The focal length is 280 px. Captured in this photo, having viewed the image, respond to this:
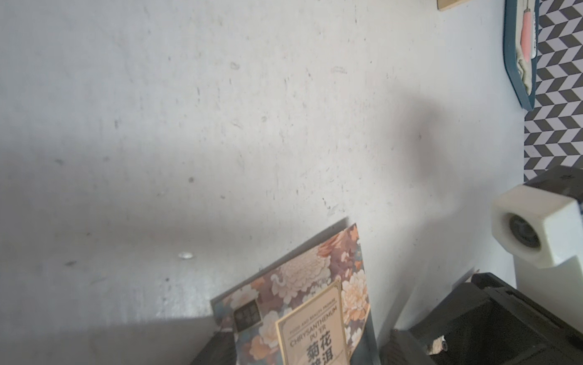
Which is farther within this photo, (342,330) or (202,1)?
(342,330)

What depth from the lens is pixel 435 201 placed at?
22.8 cm

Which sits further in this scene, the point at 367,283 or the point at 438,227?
the point at 438,227

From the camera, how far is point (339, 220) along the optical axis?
0.465 feet

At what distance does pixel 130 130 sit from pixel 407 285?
190 millimetres

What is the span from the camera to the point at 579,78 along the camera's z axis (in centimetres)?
54.2

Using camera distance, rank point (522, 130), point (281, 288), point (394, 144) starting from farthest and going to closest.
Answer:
1. point (522, 130)
2. point (394, 144)
3. point (281, 288)

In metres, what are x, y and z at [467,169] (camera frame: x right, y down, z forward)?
(0.184, -0.013, 0.288)

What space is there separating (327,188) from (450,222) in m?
0.18

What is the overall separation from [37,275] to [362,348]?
0.15 metres

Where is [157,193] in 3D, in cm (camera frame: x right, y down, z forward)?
(-3.9, 0.3, 8.2)

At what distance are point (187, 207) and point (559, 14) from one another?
32.23 inches

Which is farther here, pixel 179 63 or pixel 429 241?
pixel 429 241

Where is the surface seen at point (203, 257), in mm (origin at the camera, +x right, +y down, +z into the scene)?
(-29, 23, 93)

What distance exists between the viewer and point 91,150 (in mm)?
71

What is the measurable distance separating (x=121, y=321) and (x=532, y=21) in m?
0.69

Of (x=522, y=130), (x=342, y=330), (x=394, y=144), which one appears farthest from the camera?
(x=522, y=130)

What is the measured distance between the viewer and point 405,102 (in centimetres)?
18.8

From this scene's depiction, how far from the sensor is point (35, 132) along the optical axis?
0.06 m

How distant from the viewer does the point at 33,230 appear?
65 millimetres

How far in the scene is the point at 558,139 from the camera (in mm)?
571

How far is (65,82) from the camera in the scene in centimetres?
6.7
